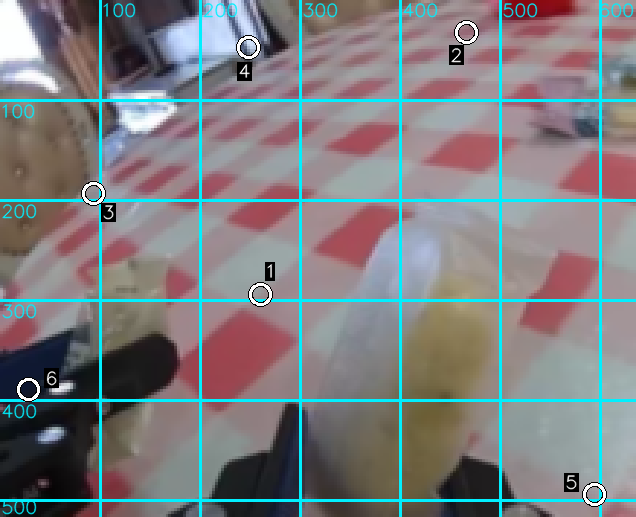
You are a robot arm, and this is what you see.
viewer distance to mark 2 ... 67.8 cm
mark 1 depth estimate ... 30.9 cm
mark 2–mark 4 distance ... 254.7 cm
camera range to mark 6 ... 16.5 cm
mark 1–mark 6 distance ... 16.3 cm
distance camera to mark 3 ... 64.6 cm
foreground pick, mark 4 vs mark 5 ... mark 5
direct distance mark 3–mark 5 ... 66.1 cm
